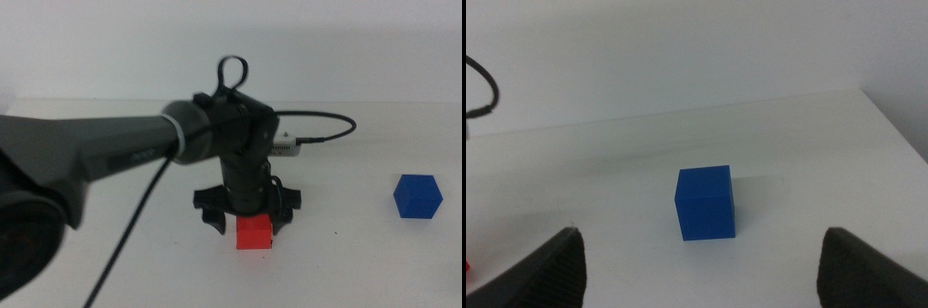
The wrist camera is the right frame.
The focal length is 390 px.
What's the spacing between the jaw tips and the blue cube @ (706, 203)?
approx 216 mm
